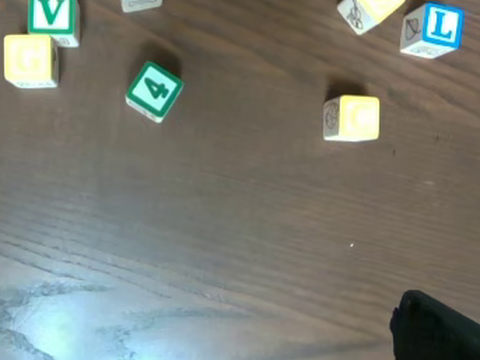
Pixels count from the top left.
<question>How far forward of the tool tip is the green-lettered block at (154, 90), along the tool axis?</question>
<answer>0.225 m</answer>
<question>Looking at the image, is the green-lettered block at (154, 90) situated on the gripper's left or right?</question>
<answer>left</answer>
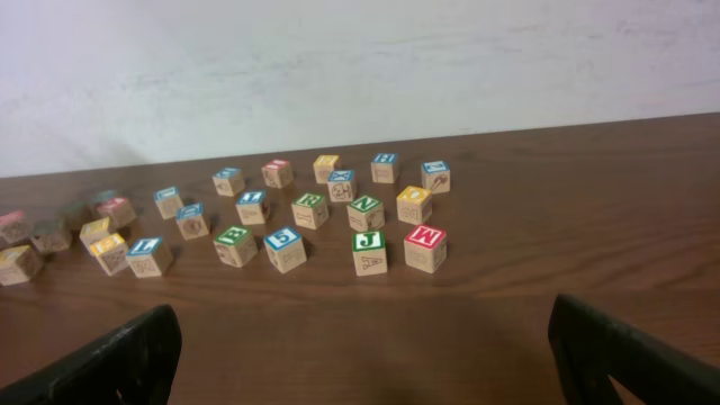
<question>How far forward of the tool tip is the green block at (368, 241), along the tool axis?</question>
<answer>0.222 m</answer>
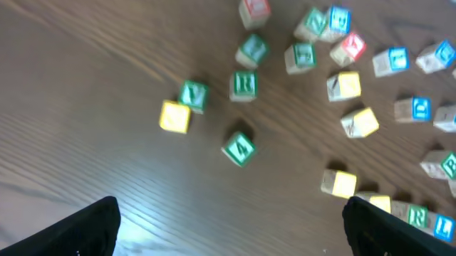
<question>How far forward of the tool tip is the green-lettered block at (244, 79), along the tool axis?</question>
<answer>0.213 m</answer>
